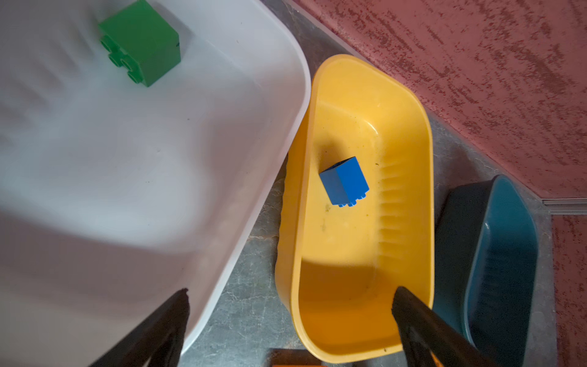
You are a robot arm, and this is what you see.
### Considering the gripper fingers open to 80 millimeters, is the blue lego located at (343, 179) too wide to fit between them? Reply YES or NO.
NO

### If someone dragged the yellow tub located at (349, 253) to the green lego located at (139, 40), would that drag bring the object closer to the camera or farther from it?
closer

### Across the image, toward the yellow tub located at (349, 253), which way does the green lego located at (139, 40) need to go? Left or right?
right

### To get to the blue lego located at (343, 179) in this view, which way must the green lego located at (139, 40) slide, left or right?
right

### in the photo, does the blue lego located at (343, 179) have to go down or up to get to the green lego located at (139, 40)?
up

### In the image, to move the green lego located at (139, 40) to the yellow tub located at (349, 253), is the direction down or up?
down

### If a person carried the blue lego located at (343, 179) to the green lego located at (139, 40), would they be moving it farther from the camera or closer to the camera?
closer

